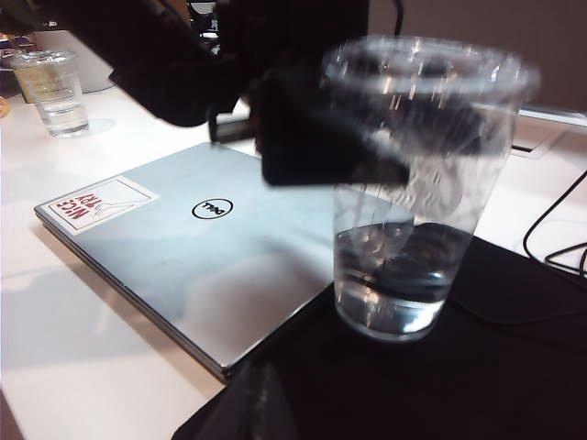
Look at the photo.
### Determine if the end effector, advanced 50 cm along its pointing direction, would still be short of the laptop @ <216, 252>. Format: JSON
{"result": false}

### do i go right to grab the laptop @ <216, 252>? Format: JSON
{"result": false}

